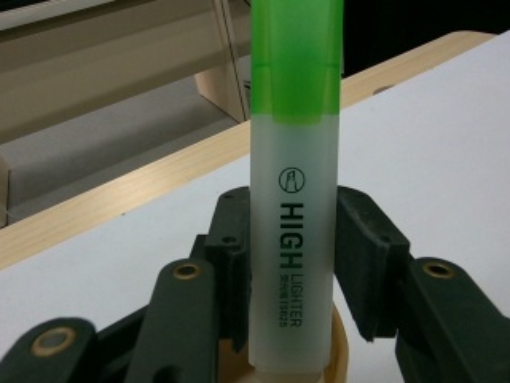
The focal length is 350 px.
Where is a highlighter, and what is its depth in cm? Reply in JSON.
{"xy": [297, 26], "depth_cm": 7.7}
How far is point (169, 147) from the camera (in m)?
1.808
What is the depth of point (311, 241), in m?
0.087
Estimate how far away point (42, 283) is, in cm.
25.9
